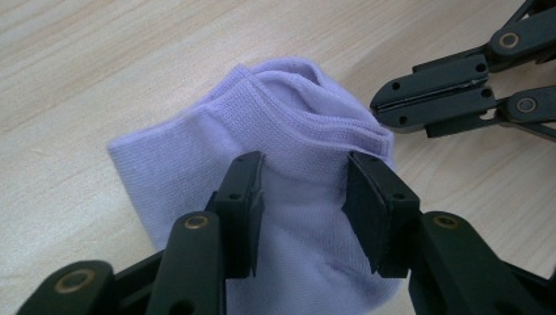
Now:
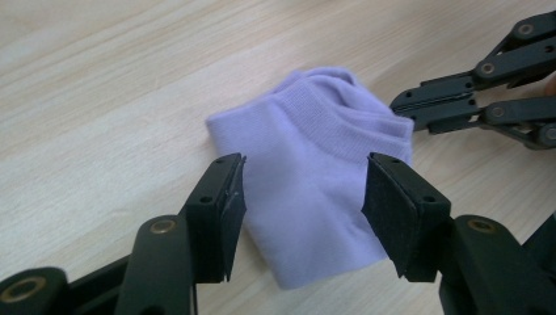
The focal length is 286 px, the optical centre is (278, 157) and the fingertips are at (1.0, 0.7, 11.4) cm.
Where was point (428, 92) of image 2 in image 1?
[423, 81]
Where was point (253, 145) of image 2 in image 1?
[181, 178]
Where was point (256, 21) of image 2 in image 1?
[185, 3]
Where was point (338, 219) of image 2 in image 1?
[307, 260]
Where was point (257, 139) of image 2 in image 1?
[186, 170]
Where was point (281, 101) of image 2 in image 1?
[217, 113]
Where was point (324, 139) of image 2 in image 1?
[280, 160]
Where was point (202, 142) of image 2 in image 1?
[116, 175]
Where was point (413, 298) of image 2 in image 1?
out of view
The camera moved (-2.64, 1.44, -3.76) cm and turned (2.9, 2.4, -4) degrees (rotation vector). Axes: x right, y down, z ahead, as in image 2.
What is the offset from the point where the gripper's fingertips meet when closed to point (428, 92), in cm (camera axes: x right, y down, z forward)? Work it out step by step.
Same point in image 1: (423, 81)
Lens distortion: small
Without the rotation = (423, 81) rotated by (-2.9, -2.4, 4) degrees = (411, 107)
Parallax in x = 411 - 428 = -17 px
Pixels from centre = 411 - 278 = 133 px
Depth = (focal length · move right - pixels from centre · move ahead) / parallax = (286 · (-2.64) - 133 · (-3.76)) / (-17) = (-755.04 - (-500.08)) / (-17) = -254.96 / (-17) = 15.0 cm
Right of the camera = (x - centre x) · depth / focal length = (428 - 278) · 15.0 / 286 = 7.9 cm
Down from the camera = (y - centre y) · depth / focal length = (92 - 157) · 15.0 / 286 = -3.4 cm
Offset = (right, down, depth) - fingertips = (7.9, -3.4, 15.0) - (1.0, 0.7, 11.4) = (6.9, -4.1, 3.6) cm
Between the fingers? no
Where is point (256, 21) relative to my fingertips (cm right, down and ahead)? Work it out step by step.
Same point in image 1: (185, 3)
Lens distortion: small
Without the rotation = (185, 3) rotated by (-2.9, -2.4, 4) degrees = (185, 13)
Parallax in x = 185 - 256 = -71 px
Pixels from centre = 185 - 278 = -93 px
Depth = (focal length · move right - pixels from centre · move ahead) / parallax = (286 · (-2.64) - (-93) · (-3.76)) / (-71) = (-755.04 - 349.68) / (-71) = -1104.72 / (-71) = 15.6 cm
Right of the camera = (x - centre x) · depth / focal length = (256 - 278) · 15.6 / 286 = -1.2 cm
Down from the camera = (y - centre y) · depth / focal length = (21 - 157) · 15.6 / 286 = -7.4 cm
Offset = (right, down, depth) - fingertips = (-1.2, -7.4, 15.6) - (1.0, 0.7, 11.4) = (-2.2, -8.1, 4.2) cm
Between the fingers? no
